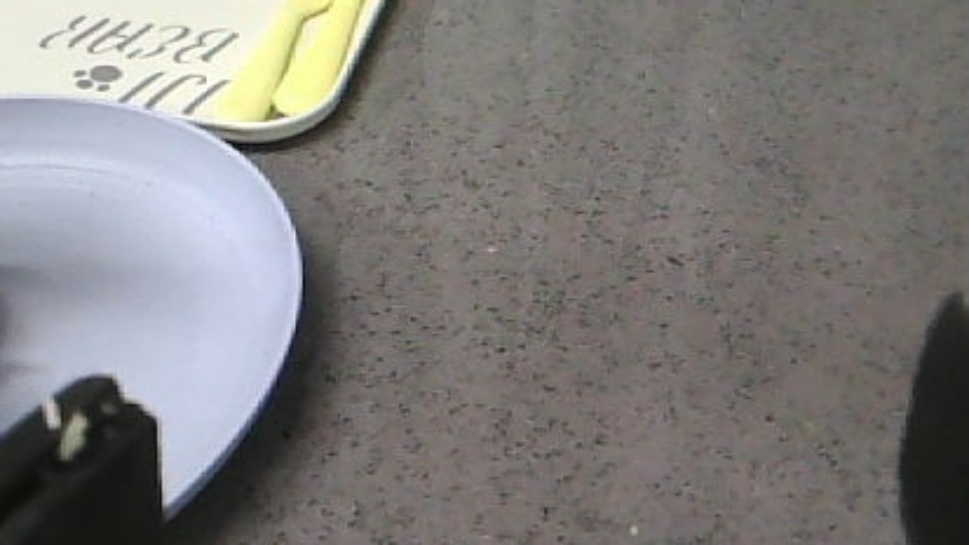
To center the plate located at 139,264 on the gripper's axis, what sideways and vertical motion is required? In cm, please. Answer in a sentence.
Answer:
To line the gripper up with the plate located at 139,264 in its own frame, it should move 13.2cm to the left and 11.6cm down.
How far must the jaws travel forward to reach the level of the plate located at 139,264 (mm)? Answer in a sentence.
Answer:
Only counting the approach direction, the plate located at 139,264 is forward of the fingertip plane by 269mm.
